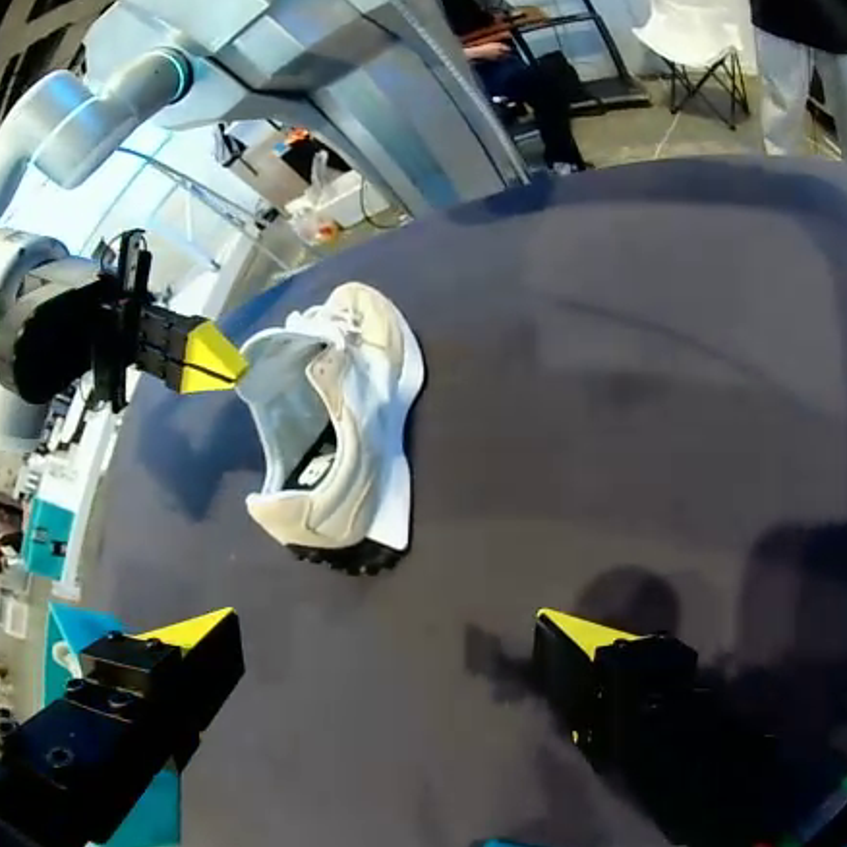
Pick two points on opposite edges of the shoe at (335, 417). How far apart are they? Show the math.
Actual span ≈ 12.8 cm
Opposite edges: (253, 421), (406, 415)
Span in pixels = √((406 − 253)² + (421 − 415)²) = 153 px
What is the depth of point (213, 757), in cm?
36.1
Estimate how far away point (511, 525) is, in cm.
28.1
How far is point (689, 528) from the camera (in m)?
0.206
